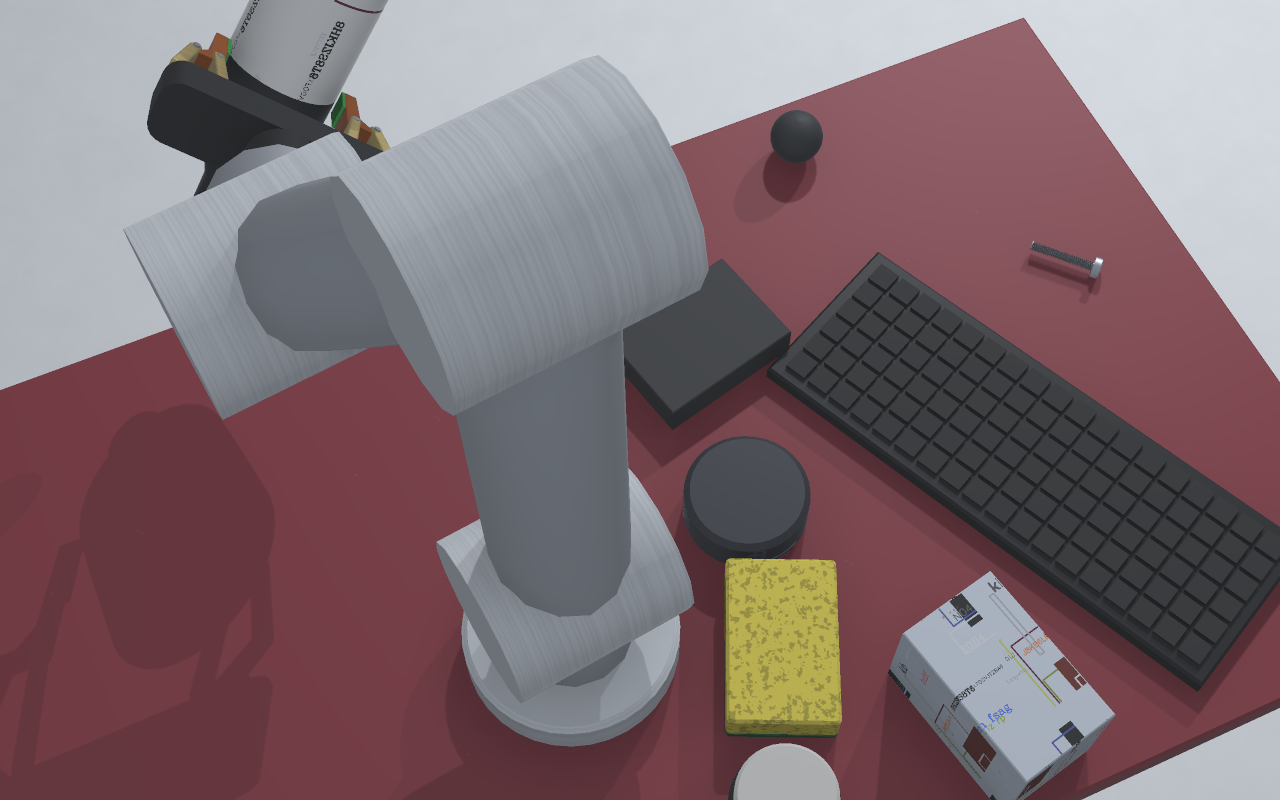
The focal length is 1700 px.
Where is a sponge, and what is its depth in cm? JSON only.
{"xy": [781, 648], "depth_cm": 108.5}
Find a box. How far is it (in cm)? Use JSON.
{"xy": [702, 345], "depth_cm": 119.4}
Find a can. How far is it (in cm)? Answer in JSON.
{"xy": [746, 499], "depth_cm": 112.9}
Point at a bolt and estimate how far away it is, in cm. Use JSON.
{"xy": [1070, 258], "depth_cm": 124.6}
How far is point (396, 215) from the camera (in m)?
0.636
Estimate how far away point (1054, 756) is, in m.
1.004
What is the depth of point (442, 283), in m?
0.633
